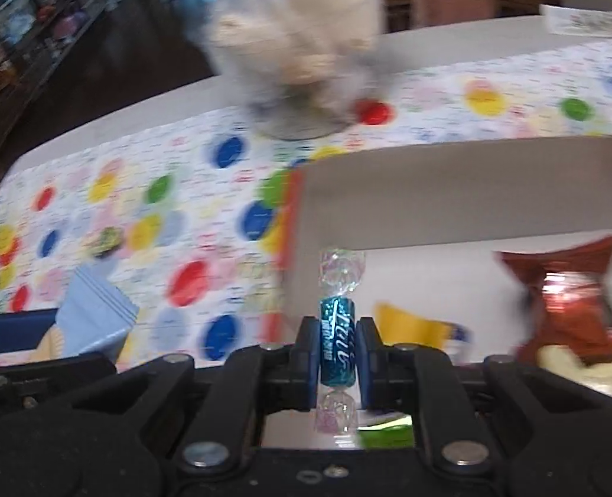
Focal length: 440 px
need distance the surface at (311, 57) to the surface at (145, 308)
about 300 mm
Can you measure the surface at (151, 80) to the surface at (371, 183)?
about 2443 mm
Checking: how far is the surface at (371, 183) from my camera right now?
about 315 mm
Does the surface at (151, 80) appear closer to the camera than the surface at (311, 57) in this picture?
no
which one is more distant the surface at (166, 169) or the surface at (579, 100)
the surface at (166, 169)
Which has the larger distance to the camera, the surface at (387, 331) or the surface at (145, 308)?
the surface at (145, 308)
